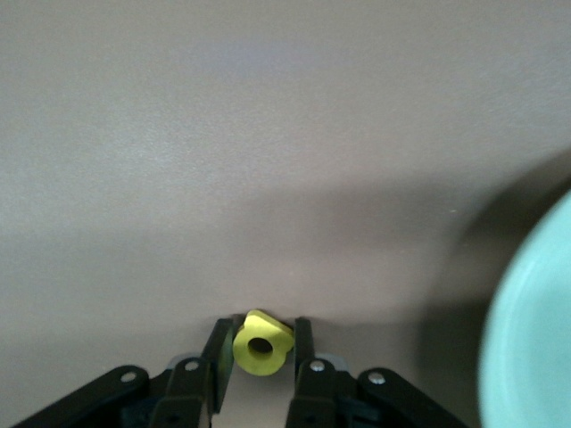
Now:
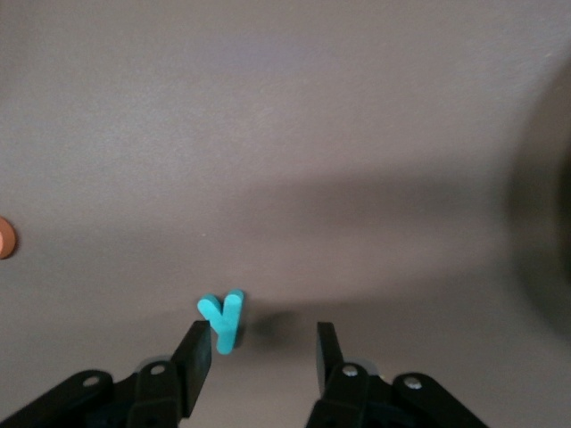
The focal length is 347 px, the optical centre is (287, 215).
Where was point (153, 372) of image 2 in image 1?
on the gripper
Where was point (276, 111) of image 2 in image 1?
[171, 252]
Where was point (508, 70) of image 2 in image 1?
[412, 224]
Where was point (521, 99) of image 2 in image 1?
[427, 255]
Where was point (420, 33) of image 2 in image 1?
[318, 181]
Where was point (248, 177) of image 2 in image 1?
[144, 316]
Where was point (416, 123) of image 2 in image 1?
[315, 273]
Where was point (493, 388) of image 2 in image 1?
out of view
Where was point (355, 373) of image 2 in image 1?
on the gripper
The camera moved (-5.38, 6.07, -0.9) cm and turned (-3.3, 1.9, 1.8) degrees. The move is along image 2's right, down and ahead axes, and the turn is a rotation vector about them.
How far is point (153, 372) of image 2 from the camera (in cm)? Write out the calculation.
Same point in image 1: it moves with the camera, so can't triangulate
Depth by eye ≈ 11.3 cm
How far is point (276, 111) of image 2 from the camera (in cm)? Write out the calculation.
Same point in image 1: (171, 252)
Lens distortion: small
Corrected for the turn = (171, 252) rotated by (3.3, -1.9, -1.8) degrees = (160, 236)
Parallax in y = 236 − 111 = 125 px
Pixels from centre = 236 − 215 = 21 px
Depth = (focal length × move down − pixels from centre × move ahead) / parallax = (347 × 6.07 − 21 × (-0.9)) / 125 = (2106.29 − (-18.9)) / 125 = 2125.19 / 125 = 17.0 cm
